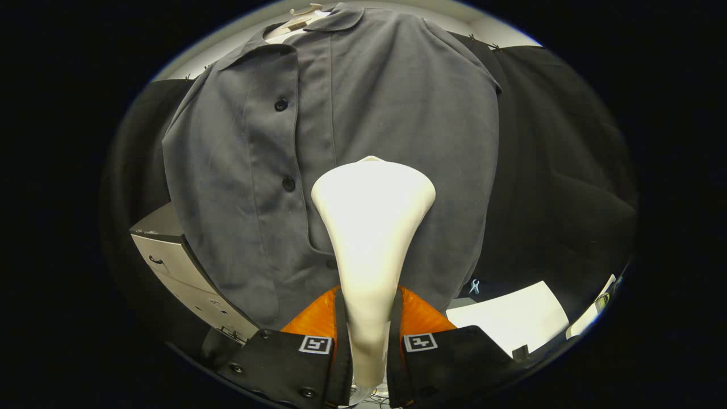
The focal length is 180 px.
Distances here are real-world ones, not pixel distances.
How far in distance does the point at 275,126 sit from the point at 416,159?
0.520 feet

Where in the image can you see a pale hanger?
(301, 17)

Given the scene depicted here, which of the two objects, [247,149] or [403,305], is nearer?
[403,305]

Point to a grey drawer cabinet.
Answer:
(176, 267)

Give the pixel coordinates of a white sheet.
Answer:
(511, 324)

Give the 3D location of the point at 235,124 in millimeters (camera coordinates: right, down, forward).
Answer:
(-176, -125, 168)

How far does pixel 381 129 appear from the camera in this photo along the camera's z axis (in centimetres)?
17.2

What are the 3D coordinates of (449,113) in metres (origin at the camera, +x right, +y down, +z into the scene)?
(0.090, -0.119, 0.162)

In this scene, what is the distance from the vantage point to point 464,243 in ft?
0.673

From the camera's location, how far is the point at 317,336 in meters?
0.067

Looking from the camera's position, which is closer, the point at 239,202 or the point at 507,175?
the point at 239,202

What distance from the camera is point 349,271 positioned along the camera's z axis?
0.121 meters

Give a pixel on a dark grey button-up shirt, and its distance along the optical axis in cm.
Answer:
(363,113), 17.0 cm

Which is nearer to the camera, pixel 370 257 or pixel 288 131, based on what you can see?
pixel 370 257

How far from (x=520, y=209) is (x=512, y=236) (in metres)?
0.205

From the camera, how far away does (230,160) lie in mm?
177

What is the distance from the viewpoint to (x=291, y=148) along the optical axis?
174 millimetres

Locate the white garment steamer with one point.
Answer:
(372, 227)

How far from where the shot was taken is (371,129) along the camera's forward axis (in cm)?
17.3

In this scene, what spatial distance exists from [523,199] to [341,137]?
1.144 meters

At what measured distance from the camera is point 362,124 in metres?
0.174

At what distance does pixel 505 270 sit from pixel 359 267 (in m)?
1.368
